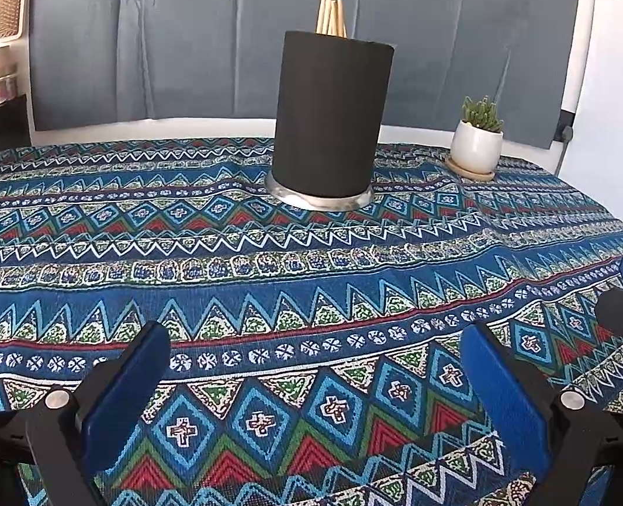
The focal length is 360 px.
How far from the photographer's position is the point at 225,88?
1.779 ft

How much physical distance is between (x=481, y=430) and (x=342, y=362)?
0.087 m

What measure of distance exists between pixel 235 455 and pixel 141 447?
0.044 metres

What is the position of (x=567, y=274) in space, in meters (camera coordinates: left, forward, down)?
(-0.254, 0.293, 0.027)

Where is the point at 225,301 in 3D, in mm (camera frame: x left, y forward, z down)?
(55, 224, 31)

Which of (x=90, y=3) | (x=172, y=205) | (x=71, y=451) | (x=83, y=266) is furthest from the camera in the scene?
(x=90, y=3)

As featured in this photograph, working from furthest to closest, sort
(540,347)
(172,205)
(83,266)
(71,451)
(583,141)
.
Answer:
(583,141)
(172,205)
(83,266)
(540,347)
(71,451)

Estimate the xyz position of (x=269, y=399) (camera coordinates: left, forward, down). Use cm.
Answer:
(2.1, 16.9, 7.3)

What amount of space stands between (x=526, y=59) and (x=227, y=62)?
0.644 metres

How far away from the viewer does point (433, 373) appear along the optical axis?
19.2 cm

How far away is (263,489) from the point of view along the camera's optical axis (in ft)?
0.419

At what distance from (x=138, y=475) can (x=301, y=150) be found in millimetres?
286

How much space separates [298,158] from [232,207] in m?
0.076

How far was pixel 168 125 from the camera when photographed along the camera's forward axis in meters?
0.553

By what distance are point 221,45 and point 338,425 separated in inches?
21.89

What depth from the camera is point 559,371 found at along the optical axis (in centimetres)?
19.0

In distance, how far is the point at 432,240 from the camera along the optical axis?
1.049ft

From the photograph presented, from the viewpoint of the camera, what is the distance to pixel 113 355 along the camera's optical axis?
0.557 ft

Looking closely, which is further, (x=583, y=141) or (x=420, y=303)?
(x=583, y=141)

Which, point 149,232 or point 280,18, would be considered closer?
point 149,232

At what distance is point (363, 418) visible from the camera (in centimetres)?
16.5

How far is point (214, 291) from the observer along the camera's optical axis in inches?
9.03

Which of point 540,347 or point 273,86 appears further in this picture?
point 273,86
